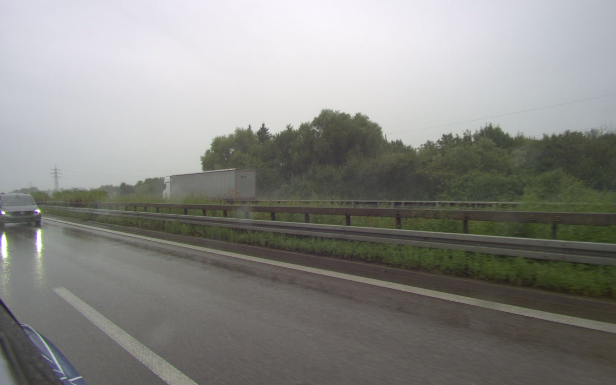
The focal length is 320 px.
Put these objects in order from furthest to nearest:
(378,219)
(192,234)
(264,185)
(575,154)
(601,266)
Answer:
(575,154)
(264,185)
(192,234)
(378,219)
(601,266)

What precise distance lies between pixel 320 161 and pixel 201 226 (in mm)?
39766

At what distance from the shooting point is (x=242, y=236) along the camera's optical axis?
32.6ft

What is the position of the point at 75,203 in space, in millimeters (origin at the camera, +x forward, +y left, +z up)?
(23265, 16560, -842)

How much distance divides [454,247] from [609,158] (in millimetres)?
43452

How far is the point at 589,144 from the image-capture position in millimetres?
40107

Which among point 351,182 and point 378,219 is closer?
point 378,219

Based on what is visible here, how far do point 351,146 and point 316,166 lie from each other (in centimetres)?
705

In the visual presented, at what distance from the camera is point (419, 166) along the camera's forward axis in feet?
98.6

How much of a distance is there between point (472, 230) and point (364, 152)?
141 feet

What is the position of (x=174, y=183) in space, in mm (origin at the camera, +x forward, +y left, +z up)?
(40172, 16183, 986)

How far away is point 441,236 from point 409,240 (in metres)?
0.61

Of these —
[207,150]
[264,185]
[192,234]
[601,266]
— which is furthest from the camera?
[207,150]

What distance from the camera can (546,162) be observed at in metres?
43.2

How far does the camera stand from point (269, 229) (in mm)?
9063

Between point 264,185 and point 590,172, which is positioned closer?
point 264,185

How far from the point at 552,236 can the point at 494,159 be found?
110 feet

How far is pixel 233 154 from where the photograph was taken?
64081mm

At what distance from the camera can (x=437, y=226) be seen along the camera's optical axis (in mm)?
6537

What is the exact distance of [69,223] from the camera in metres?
19.3

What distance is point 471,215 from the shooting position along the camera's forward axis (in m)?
5.82

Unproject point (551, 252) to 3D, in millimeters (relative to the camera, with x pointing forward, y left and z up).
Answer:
(4878, -3776, -914)

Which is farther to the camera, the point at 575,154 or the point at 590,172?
the point at 575,154
